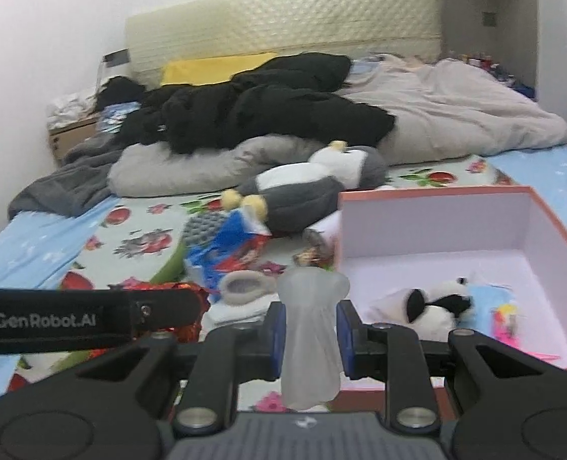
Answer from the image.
From where this photo was taken, how far away is pixel [328, 106] (inches)? Roughly is fine.
Estimated at 31in.
If you measured from the camera, would pixel [52, 135] or pixel [375, 167] be closer?
Pixel [375, 167] is closest.
how far away is pixel [24, 118] from the camera in this shot
Give it in inches. Roughly is fine.
Maybe 61in.
Need to know if pixel [406, 217] is further from the camera than pixel [497, 89].
No
How far into the scene is pixel [464, 232], counting from the camera (inches)? Roughly is fine.
It's 22in away.
Please determine how far apart pixel [328, 106] and pixel [24, 118] are. Give it in inches. Roughly is fine.
About 66in, straight-line.
